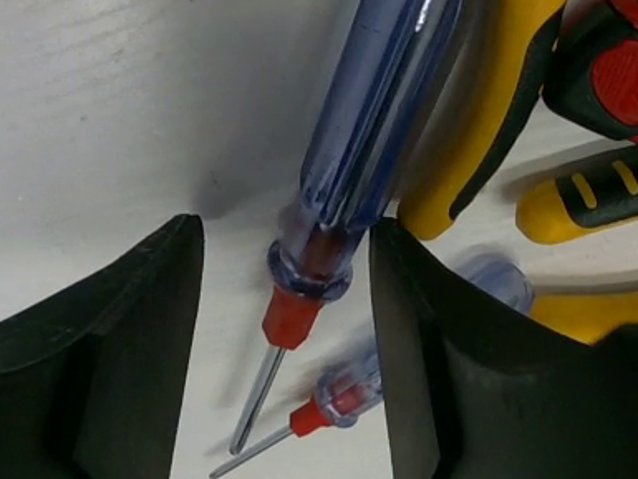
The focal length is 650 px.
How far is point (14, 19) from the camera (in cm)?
12.1
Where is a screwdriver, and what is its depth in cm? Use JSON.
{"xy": [391, 73], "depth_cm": 11.6}
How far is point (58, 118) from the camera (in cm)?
13.5
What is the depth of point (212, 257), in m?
0.160
